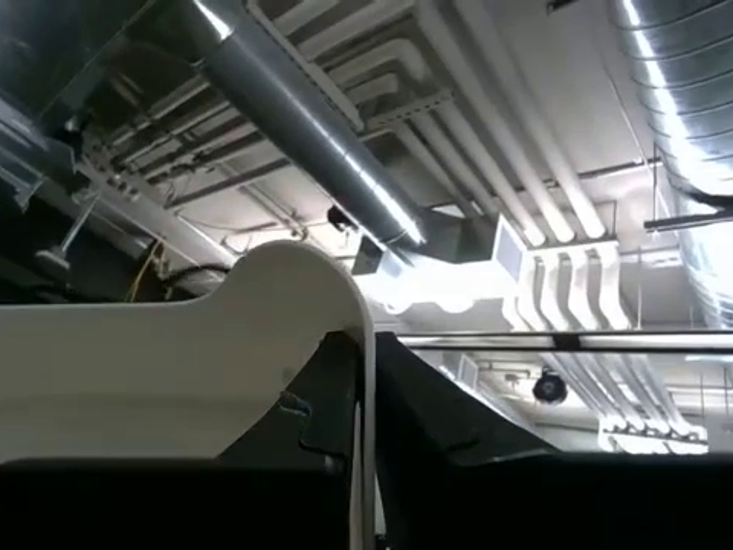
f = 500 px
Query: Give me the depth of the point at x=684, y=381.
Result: 3.42m
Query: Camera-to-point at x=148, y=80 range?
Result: 2.68m
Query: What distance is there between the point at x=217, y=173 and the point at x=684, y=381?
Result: 3.36m
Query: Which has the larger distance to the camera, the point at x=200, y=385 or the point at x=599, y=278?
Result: The point at x=599, y=278
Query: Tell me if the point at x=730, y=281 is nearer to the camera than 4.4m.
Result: Yes
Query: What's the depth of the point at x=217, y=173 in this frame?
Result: 3.26m
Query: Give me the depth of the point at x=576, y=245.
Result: 2.96m
